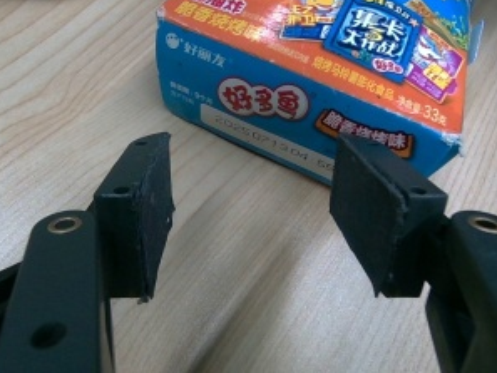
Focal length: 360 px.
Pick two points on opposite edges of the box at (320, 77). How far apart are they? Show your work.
Actual size ≈ 9.5 cm
Edges: (159, 77), (466, 77)
Size in the image = 466 − 159 = 307 px
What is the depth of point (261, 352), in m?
0.10
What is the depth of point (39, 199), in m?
0.12
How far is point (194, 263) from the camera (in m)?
0.11
